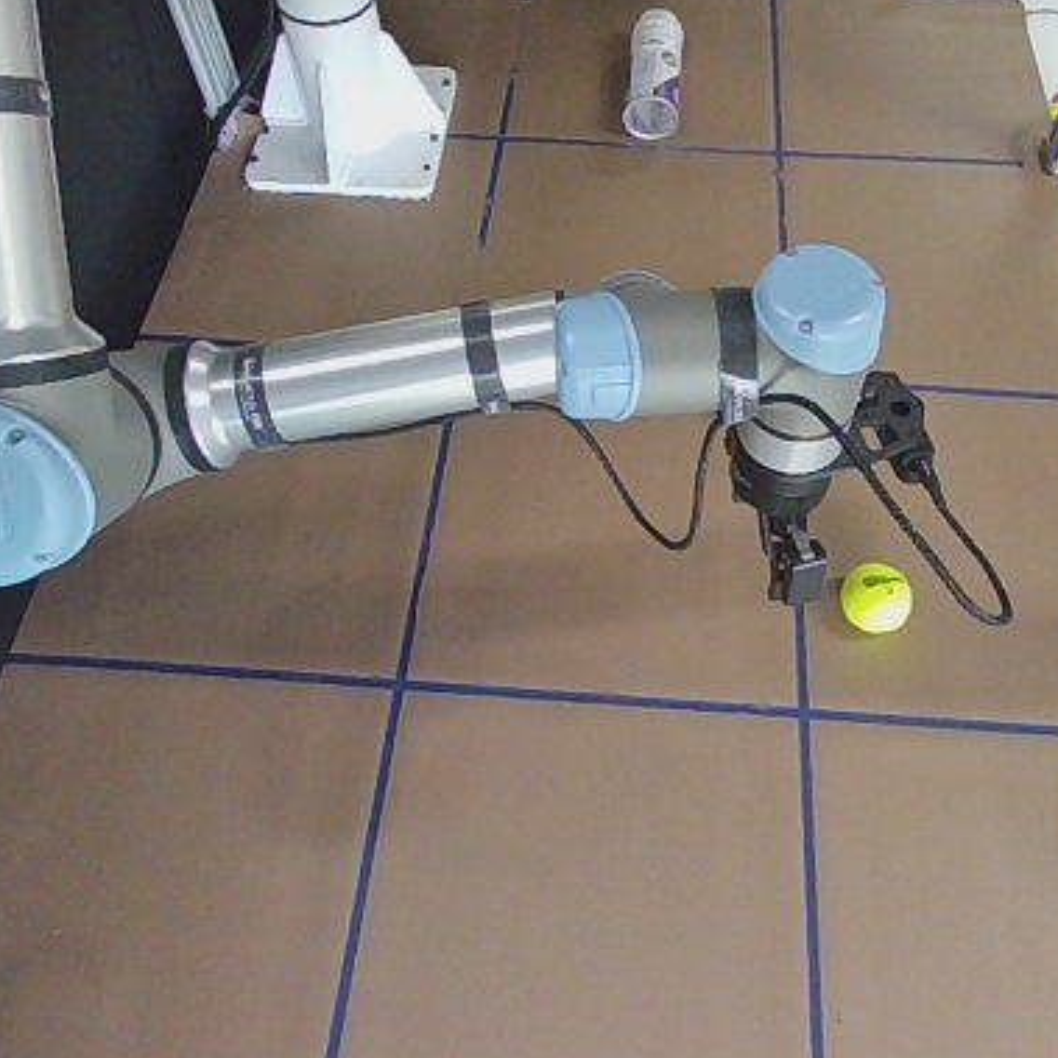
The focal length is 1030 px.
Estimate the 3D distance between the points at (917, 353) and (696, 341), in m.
0.74
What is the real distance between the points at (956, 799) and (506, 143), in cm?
101.5
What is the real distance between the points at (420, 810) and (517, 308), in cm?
51.0
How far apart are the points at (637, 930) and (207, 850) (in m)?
0.39
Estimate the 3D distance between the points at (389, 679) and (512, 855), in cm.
20.9
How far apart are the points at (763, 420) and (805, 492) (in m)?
0.08
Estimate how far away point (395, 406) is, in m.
0.73
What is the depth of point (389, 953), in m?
0.89
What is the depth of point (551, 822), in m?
0.95
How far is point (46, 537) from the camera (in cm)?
57.5
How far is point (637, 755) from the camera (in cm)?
98.3
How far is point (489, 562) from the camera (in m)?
1.10
